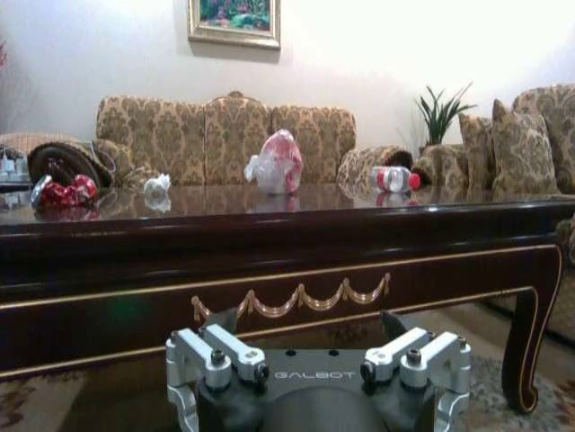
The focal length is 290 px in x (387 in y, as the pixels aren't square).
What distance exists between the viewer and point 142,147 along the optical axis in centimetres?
210.5

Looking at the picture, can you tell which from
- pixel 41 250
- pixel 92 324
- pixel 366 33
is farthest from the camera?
pixel 366 33

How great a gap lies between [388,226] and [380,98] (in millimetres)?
2575

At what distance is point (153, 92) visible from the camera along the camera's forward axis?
2.407 m

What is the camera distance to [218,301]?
1.961 ft

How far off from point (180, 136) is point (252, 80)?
0.800m

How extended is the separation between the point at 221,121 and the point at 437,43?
2.395m

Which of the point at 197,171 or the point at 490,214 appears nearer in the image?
the point at 490,214

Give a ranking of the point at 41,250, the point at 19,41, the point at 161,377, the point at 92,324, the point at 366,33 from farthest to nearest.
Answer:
the point at 366,33, the point at 19,41, the point at 161,377, the point at 92,324, the point at 41,250

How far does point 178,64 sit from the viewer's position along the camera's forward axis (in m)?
2.444

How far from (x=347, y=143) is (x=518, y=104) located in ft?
3.944

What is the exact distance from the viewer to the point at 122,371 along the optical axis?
3.516ft

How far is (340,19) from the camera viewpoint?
109.65 inches

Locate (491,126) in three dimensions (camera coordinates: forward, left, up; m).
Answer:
(1.710, -1.179, 0.408)

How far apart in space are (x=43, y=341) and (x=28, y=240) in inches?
5.87

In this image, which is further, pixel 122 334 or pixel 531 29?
pixel 531 29

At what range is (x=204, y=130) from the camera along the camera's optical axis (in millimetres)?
2272

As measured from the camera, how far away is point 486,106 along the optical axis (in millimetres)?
3311

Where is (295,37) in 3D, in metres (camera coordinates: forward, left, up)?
(2.686, -0.038, 1.254)

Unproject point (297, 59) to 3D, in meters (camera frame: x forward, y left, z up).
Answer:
(2.715, -0.063, 1.110)

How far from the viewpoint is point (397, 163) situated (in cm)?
198.7

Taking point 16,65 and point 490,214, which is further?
point 16,65

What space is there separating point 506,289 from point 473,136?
113.0cm
